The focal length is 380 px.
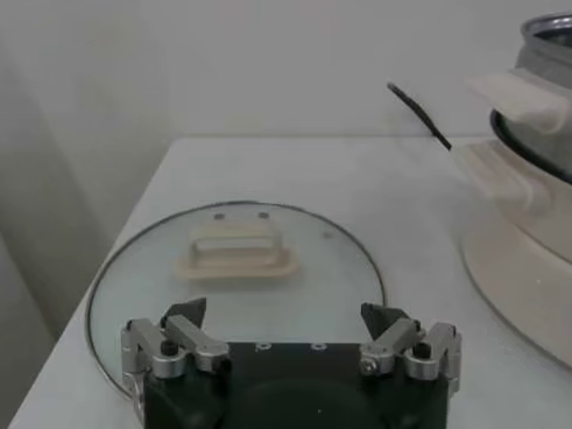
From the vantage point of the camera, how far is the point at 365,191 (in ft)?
1.734

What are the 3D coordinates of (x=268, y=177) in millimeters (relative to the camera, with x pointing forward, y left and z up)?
(551, 26, 53)

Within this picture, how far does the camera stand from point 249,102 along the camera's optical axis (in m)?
0.626

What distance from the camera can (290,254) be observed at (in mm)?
369

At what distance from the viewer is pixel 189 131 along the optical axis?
0.648m

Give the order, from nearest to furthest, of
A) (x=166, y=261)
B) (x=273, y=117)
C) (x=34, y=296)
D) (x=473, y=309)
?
(x=473, y=309) → (x=166, y=261) → (x=273, y=117) → (x=34, y=296)

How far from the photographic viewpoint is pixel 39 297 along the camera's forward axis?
85.7 centimetres

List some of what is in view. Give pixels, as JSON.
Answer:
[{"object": "round glass lid", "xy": [235, 283]}]

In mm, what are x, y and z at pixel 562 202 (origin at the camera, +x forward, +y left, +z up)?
(278, -193, 9)

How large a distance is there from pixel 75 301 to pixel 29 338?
186 millimetres

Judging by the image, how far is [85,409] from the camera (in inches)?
10.74

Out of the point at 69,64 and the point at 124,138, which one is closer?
the point at 69,64

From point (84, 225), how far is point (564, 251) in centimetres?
75.9

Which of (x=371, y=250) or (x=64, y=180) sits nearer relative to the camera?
(x=371, y=250)

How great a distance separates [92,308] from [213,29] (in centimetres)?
42.7

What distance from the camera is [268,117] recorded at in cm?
64.2

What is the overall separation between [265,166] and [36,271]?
600 millimetres

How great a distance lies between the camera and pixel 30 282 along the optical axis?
0.829 meters
